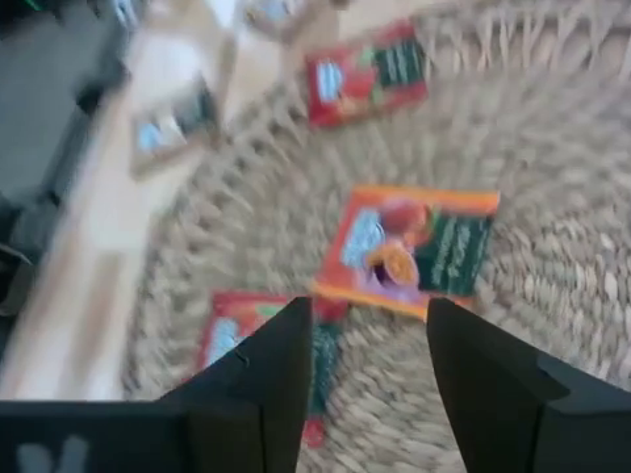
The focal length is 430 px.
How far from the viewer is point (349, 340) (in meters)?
0.191

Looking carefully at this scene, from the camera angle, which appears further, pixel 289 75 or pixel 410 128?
pixel 289 75

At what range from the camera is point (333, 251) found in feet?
0.709

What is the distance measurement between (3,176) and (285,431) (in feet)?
7.789

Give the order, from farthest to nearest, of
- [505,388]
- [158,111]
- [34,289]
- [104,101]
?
[104,101] → [158,111] → [34,289] → [505,388]

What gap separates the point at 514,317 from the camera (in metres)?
0.169

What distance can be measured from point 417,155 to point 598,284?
0.350 ft

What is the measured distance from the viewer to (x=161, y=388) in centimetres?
21.6

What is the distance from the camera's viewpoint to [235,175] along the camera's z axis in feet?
0.894

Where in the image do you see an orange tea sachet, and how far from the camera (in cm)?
(409, 247), 19.8 cm

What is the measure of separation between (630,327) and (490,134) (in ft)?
0.365

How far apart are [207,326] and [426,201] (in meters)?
0.128

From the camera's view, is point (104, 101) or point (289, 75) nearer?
point (289, 75)

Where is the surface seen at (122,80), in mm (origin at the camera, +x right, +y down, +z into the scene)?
(-182, -148, 410)

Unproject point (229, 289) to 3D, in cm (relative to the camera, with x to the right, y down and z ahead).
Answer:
(-4.6, 2.9, 23.2)

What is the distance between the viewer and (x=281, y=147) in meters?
0.270

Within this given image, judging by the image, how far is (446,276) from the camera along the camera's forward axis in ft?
0.607

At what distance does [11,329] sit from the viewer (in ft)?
0.964
